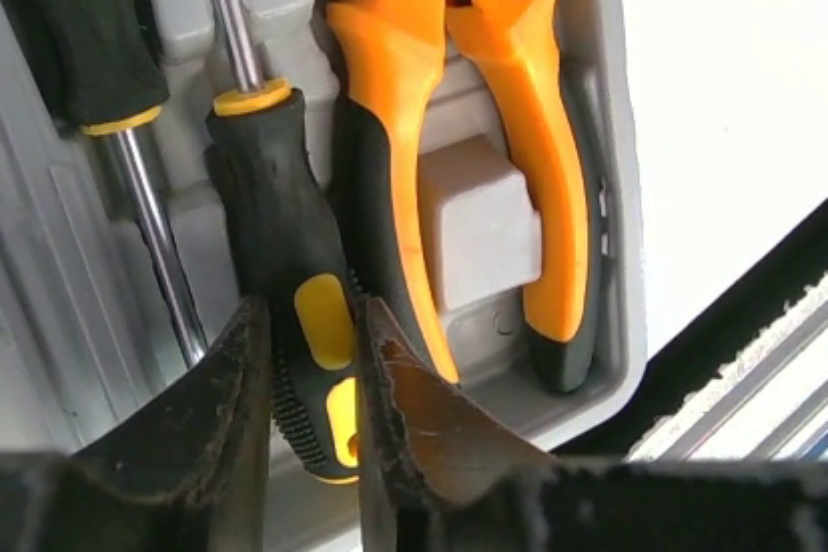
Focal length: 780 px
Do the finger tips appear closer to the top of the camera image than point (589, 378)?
yes
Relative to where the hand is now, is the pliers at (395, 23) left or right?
right
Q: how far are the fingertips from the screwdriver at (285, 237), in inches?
0.8 inches
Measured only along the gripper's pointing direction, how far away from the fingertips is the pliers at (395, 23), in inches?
1.4 inches
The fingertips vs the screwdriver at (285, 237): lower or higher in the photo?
lower
